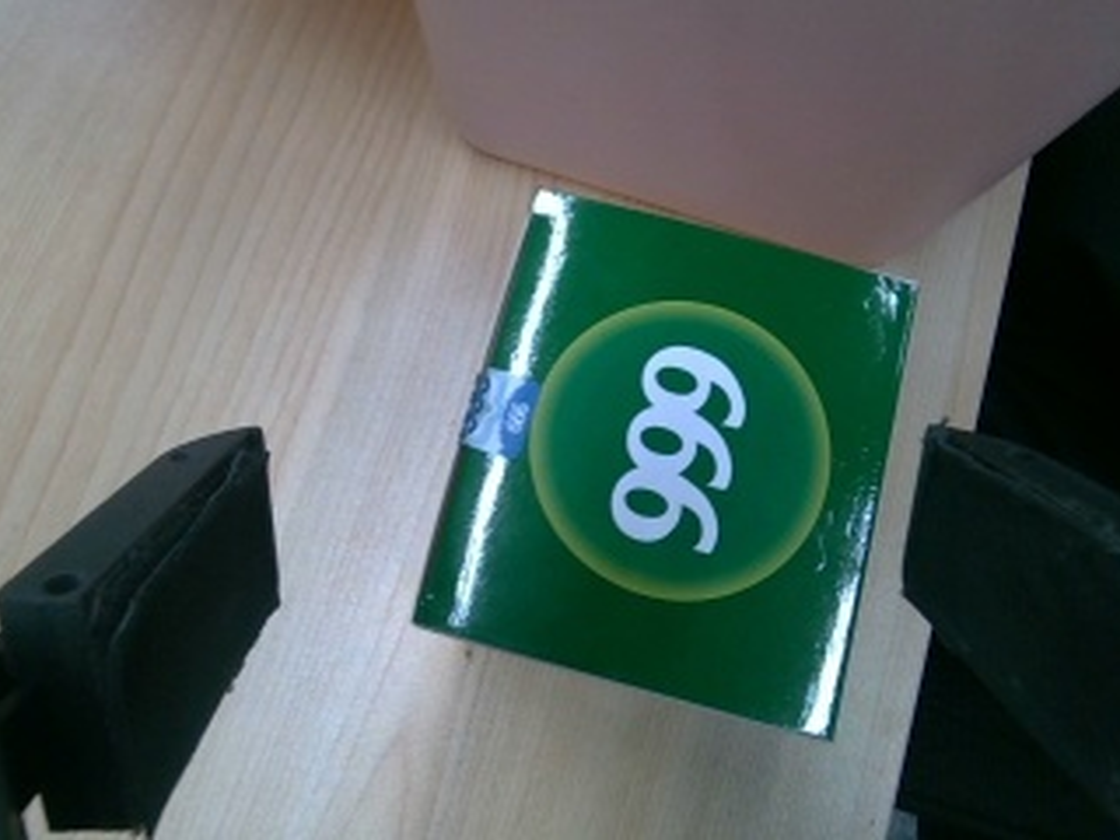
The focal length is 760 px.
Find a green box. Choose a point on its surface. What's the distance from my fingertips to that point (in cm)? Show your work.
Where the fingertips would meet: at (576, 470), depth ≈ 11.4 cm
Green box: at (652, 540), depth ≈ 13.3 cm
Forward = object depth − fingertip depth = 13.3 − 11.4 = 1.9 cm
Right of the fingertips ≈ 1.5 cm
Down from the fingertips ≈ 1.4 cm
Straight-line distance = √(forward² + right² + down²) = √(1.9² + 1.5² + 1.4²) = 2.8 cm
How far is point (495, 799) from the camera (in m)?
0.20
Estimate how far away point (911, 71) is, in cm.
14.3
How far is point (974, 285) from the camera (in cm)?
21.9
